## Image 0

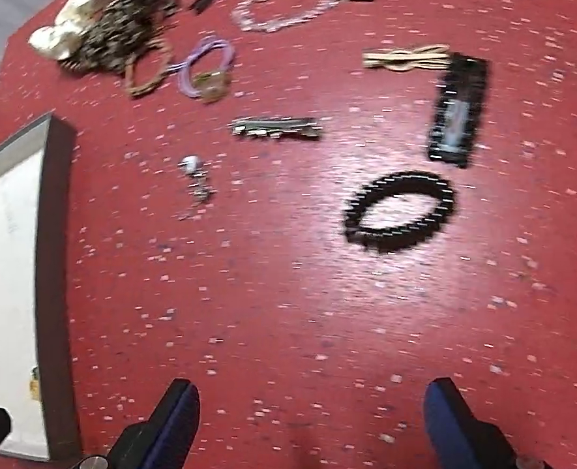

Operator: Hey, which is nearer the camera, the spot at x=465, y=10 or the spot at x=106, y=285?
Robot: The spot at x=465, y=10.
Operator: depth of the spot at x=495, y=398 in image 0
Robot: ~172 mm.
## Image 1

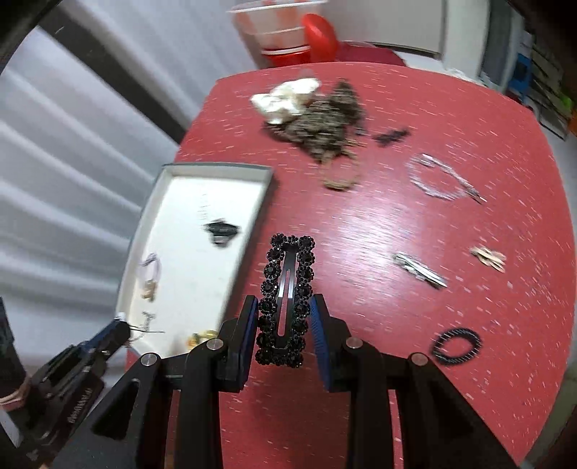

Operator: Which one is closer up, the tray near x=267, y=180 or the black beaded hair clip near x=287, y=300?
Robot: The black beaded hair clip.
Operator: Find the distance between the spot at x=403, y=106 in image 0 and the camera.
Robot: ~227 mm.
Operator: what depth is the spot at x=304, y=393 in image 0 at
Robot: ~206 mm.
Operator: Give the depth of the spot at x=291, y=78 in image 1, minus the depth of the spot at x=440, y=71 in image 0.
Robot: 109 mm.
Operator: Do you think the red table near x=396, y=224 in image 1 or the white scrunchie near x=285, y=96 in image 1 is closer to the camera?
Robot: The red table.
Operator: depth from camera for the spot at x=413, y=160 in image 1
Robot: ~226 mm.
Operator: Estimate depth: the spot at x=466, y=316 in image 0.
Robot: ~188 mm.
